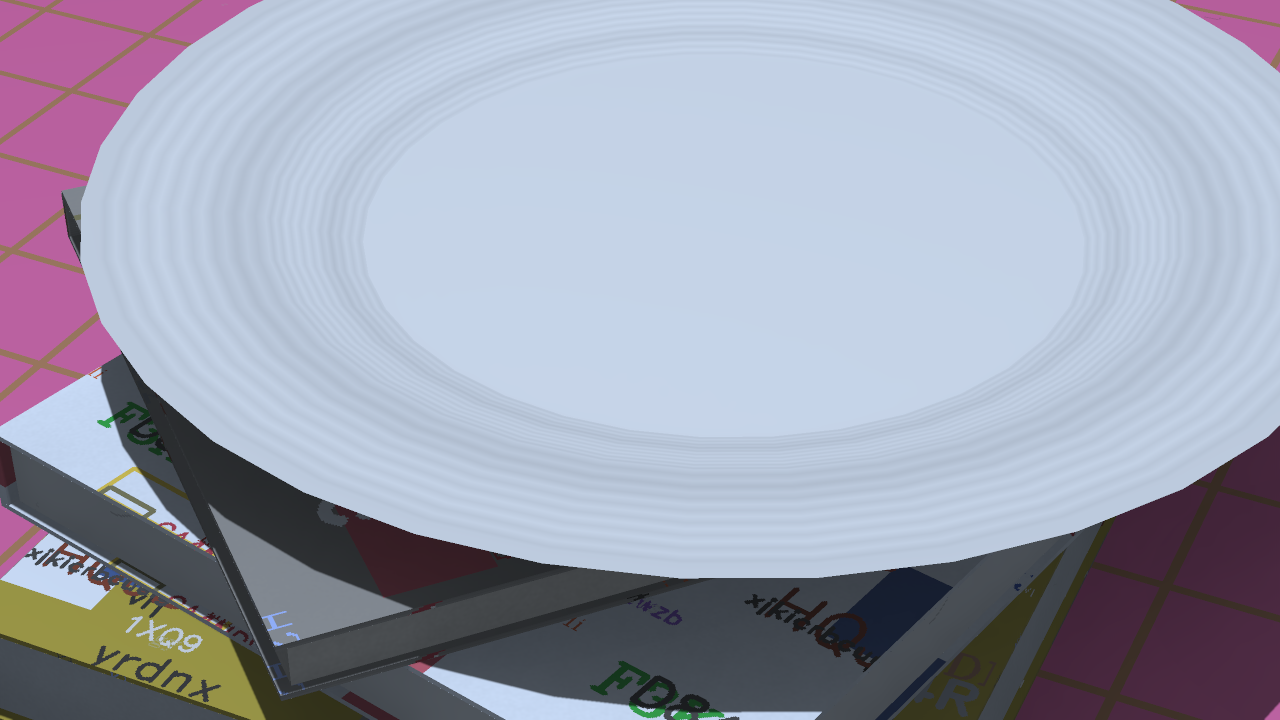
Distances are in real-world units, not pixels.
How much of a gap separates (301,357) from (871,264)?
0.326 feet

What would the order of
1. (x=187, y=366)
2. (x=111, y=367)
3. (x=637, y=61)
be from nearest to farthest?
(x=187, y=366) < (x=111, y=367) < (x=637, y=61)

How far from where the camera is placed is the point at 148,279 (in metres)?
0.399

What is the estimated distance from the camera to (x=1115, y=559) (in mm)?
435

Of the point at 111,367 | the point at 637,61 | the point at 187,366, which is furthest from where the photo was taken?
the point at 637,61

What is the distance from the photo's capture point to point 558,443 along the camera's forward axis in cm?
37.0

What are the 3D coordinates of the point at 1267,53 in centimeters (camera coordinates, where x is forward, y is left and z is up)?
(59.0, -14.9, 7.3)

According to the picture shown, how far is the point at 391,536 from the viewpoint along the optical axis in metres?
0.366

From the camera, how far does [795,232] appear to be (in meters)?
0.428

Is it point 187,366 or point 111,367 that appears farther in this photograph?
point 111,367

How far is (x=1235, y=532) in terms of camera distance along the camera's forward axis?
441mm

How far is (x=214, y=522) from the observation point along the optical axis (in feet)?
1.260

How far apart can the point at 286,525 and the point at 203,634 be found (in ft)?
0.102

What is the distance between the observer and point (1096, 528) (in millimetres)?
437

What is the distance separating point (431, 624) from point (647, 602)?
0.110 feet

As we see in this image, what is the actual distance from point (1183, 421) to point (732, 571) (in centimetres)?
7.7

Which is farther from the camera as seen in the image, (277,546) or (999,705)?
(999,705)

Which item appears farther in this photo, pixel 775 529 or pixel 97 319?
pixel 97 319

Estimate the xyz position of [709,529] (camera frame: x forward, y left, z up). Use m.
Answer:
(0.347, -0.010, -0.024)

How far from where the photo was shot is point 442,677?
0.356 m

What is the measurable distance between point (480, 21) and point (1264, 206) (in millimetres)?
155

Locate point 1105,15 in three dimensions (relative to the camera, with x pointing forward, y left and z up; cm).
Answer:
(47.5, -8.9, 6.6)

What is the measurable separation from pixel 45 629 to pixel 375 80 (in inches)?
5.01
